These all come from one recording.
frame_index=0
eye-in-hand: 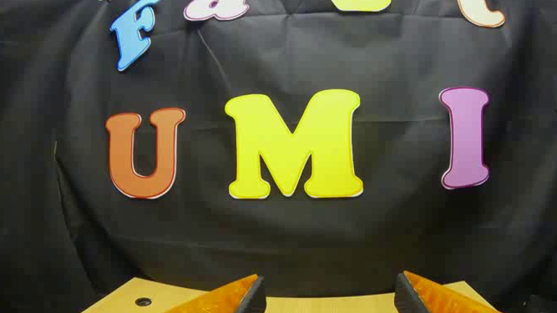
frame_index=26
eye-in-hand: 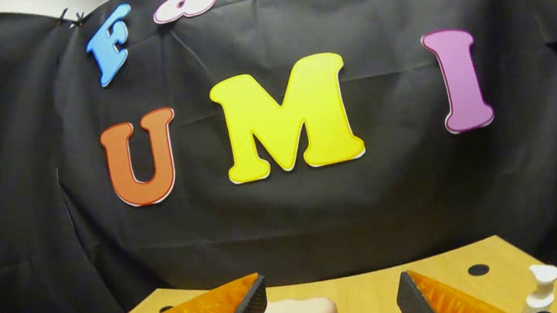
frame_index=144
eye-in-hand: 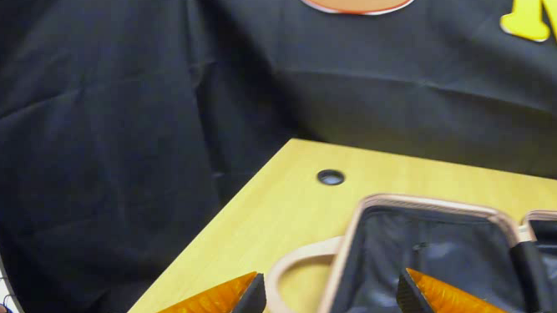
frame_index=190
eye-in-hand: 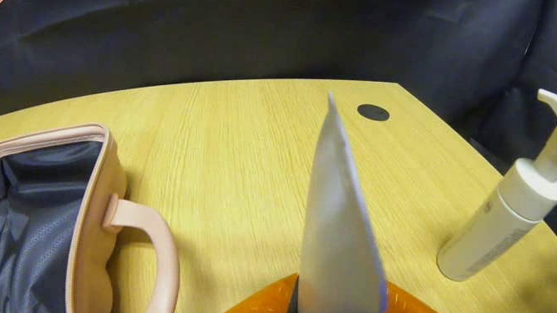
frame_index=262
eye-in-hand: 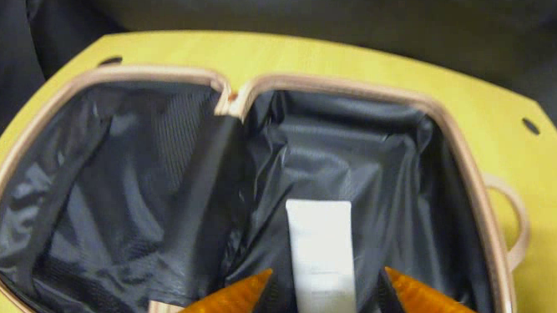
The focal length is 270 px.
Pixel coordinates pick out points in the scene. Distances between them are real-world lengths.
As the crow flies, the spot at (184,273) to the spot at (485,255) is 8.2 inches.
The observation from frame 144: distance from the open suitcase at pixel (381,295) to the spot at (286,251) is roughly 4.8 inches
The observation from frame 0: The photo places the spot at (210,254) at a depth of 26.7 inches.
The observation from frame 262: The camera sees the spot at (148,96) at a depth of 10.0 inches.
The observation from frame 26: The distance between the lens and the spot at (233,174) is 25.8 inches.
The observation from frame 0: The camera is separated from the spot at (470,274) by 21.3 inches.
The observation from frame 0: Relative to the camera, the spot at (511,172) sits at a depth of 20.6 inches.
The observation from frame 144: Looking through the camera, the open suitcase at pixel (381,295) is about 7.7 inches away.
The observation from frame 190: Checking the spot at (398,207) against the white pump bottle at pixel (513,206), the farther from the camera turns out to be the spot at (398,207).
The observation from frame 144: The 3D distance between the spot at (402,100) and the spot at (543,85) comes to 12.9 inches.
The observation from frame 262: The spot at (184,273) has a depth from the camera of 5.1 inches.
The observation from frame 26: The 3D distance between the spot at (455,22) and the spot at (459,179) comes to 19.7 inches.
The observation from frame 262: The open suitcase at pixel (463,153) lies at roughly 7.7 inches from the camera.
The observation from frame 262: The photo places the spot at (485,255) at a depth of 5.5 inches.
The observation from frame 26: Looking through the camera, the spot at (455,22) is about 20.6 inches away.
